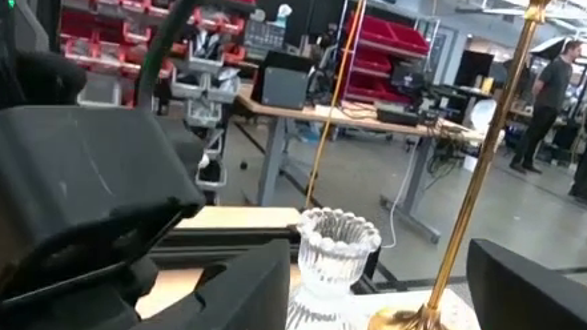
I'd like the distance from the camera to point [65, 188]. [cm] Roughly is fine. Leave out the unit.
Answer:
10
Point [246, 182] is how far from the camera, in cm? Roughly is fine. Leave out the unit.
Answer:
318
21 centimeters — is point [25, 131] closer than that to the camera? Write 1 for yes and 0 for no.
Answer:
1
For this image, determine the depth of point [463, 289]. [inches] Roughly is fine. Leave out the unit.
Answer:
94
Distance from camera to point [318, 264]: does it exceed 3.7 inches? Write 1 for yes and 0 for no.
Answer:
1
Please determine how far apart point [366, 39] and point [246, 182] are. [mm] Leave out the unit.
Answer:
2478
